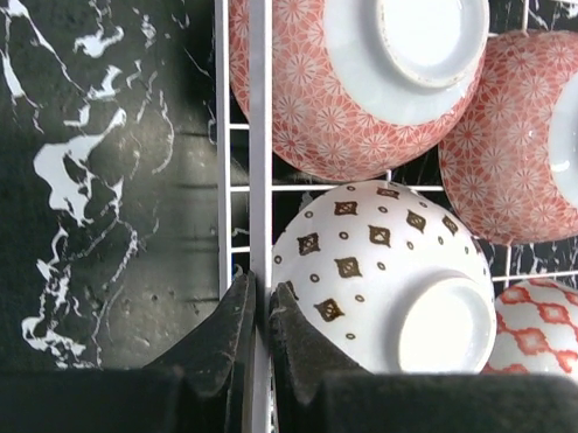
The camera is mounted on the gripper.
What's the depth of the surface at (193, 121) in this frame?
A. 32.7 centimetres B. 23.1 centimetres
B.
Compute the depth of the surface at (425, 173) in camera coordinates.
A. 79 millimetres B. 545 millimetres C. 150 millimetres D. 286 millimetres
D.
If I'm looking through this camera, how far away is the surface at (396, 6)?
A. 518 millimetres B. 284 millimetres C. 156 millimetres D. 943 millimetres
C.
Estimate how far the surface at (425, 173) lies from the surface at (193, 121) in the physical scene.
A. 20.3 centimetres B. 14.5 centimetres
B.
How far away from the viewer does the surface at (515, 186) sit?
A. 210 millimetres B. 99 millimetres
A.
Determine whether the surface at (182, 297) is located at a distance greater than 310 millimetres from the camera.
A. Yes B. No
B.
